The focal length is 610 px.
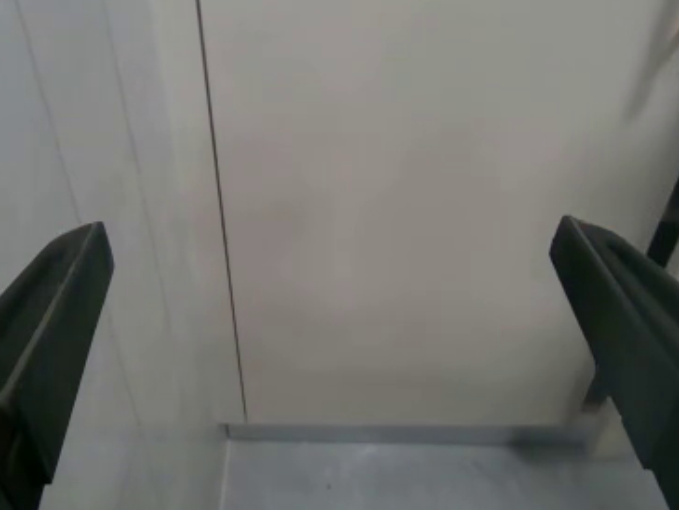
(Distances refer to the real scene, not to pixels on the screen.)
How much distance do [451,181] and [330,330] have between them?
0.21 metres

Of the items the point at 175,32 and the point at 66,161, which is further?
the point at 175,32

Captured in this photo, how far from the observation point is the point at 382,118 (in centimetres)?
48.0

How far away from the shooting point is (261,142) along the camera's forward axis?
1.592ft

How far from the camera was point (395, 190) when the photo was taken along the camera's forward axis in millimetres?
524

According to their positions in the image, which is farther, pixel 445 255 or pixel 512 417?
pixel 512 417

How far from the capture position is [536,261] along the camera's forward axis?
585mm

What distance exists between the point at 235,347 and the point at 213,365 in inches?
1.57

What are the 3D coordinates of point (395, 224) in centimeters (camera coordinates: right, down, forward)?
(4.9, -2.7, 54.6)

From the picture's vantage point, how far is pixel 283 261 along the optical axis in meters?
0.57

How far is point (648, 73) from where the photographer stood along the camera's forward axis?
475mm

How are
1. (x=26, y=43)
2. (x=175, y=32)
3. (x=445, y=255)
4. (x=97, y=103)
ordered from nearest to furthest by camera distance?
(x=26, y=43), (x=97, y=103), (x=175, y=32), (x=445, y=255)

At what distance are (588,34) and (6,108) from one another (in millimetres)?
399

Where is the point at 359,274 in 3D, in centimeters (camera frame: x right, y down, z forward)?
(1.9, 1.9, 58.5)

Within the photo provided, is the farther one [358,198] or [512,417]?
[512,417]

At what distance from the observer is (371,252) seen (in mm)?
566

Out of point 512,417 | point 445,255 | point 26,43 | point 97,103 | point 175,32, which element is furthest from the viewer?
point 512,417

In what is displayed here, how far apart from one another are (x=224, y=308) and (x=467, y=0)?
0.35 meters

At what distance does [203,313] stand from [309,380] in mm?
162

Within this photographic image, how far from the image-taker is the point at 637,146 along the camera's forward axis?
0.51 metres

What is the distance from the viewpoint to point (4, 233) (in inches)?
8.43

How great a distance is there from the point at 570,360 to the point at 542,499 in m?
0.23

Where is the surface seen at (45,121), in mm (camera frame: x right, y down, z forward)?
(-121, -55, 241)
